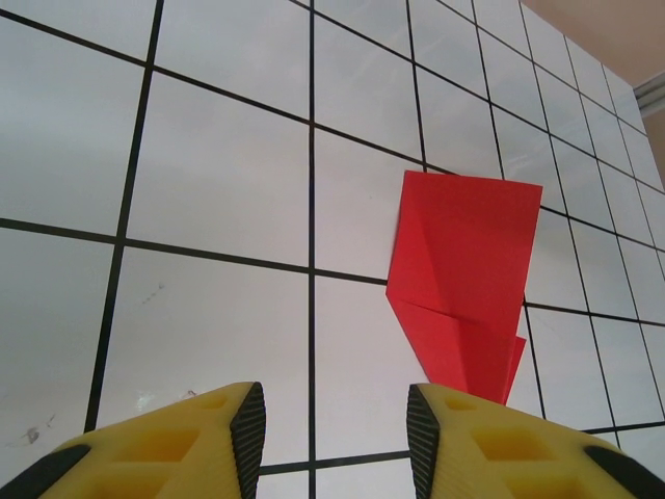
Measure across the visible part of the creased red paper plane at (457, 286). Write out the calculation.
Real size ≈ 8.4 cm
Edge pixels: (389, 278), (523, 294)
Apparent size = √((523 - 389)² + (294 - 278)²) = 135 px
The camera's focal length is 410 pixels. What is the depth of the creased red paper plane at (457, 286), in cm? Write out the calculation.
Depth = focal length × real size / apparent size = 410 × 8.4 / 135 = 25.5 cm
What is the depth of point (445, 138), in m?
0.341
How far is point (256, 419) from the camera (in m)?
0.086
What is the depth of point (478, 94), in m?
0.392
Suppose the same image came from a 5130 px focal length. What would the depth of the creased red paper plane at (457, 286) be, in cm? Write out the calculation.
Depth = focal length × real size / apparent size = 5130 × 8.4 / 135 = 319.2 cm
